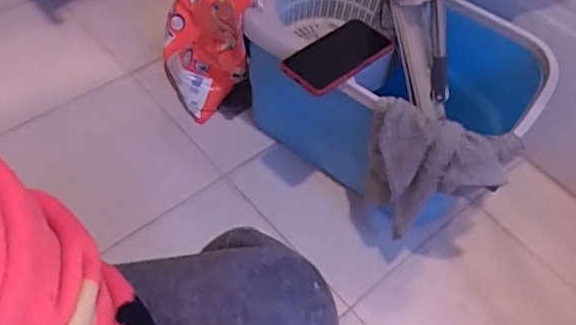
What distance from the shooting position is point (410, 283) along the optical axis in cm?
93.9

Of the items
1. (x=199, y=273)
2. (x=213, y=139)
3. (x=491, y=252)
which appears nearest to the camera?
(x=199, y=273)

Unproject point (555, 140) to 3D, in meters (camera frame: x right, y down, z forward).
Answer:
(0.469, -0.039, 1.039)

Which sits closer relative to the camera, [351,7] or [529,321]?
[529,321]

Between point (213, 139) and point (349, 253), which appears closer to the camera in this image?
point (349, 253)

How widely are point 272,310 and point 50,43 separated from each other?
3.496ft

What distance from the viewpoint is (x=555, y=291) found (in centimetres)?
95.4

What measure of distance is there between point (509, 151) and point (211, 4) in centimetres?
54.6

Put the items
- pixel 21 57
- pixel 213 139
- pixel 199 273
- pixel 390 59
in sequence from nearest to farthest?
1. pixel 199 273
2. pixel 390 59
3. pixel 213 139
4. pixel 21 57

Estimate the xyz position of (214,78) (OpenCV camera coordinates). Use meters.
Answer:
(-0.133, -0.151, 1.047)

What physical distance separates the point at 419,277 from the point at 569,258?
333mm

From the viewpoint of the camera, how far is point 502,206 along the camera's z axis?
3.688 feet

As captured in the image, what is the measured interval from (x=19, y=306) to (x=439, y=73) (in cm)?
77.1

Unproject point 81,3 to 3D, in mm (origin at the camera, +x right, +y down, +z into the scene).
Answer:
(-447, -344, 1247)

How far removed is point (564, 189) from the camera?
1088 mm

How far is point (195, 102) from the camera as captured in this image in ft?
3.55

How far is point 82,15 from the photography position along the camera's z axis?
1.23m

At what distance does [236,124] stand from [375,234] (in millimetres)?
334

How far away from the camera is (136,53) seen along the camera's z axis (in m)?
1.16

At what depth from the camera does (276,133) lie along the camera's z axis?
1.08 metres

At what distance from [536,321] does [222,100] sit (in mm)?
648

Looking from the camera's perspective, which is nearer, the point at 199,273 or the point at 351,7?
the point at 199,273

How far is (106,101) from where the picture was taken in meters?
1.16
